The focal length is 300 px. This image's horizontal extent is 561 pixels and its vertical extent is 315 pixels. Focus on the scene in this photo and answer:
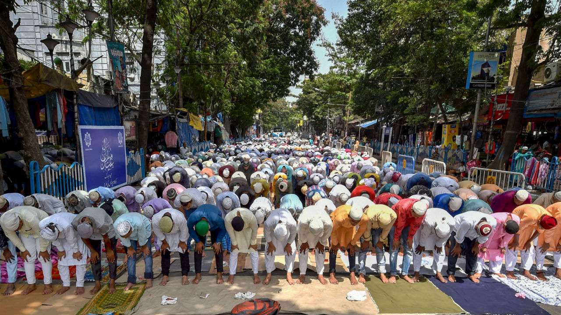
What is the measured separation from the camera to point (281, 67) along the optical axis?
24.0 m

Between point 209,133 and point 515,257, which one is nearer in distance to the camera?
point 515,257

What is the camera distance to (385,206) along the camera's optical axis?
4.71 metres

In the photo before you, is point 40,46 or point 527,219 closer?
point 527,219

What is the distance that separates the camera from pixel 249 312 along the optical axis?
3.27 meters

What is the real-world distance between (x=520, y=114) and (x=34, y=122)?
1519 cm

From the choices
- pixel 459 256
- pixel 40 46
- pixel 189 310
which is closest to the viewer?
pixel 189 310

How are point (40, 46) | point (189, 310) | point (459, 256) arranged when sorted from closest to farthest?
point (189, 310) → point (459, 256) → point (40, 46)

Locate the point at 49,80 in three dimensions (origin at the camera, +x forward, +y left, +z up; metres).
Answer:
(6.72, 5.10, 1.71)

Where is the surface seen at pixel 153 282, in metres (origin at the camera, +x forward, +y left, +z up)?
(4.74, 1.98, -1.96)

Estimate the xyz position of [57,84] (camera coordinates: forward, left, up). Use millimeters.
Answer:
(6887, 5043, 1651)

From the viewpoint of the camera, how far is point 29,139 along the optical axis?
646 cm

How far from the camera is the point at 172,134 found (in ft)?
47.5

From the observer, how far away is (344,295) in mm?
4441

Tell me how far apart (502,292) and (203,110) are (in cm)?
1843

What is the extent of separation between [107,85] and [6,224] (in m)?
7.34

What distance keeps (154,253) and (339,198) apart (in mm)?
3580

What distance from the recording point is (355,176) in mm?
7133

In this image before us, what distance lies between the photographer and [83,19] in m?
11.9

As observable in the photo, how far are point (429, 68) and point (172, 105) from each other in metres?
13.6

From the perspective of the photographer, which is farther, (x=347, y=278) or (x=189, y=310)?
(x=347, y=278)

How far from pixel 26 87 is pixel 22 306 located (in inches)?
192

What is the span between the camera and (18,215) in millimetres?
4102
